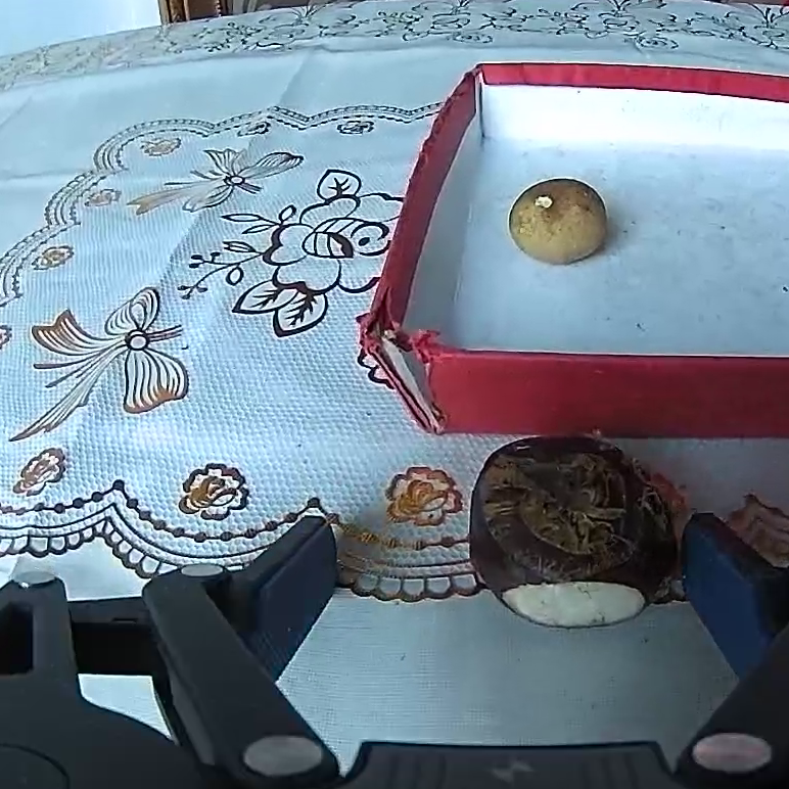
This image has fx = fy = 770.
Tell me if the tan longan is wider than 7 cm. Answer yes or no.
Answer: no
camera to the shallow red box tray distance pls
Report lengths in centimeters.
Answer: 17.6
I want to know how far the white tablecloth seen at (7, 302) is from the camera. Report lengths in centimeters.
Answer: 24.3
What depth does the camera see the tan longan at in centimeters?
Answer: 23.7
